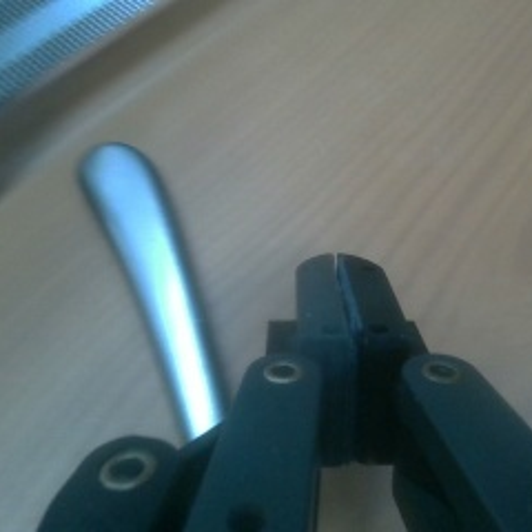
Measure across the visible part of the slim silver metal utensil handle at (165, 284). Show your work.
Real size ≈ 1.4 cm
Edges: (136, 297), (191, 274)
Size in the image = √((191 − 136)² + (297 − 274)²) = 60 px
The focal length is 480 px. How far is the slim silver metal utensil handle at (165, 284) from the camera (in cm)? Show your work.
Depth = focal length × real size ÷ size in the image = 480 × 1.4 ÷ 60 = 11.2 cm
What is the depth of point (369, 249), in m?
0.12
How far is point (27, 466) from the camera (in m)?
0.10
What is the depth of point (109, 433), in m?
0.10
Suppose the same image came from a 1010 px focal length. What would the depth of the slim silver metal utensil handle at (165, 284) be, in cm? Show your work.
Depth = focal length × real size ÷ size in the image = 1010 × 1.4 ÷ 60 = 23.6 cm
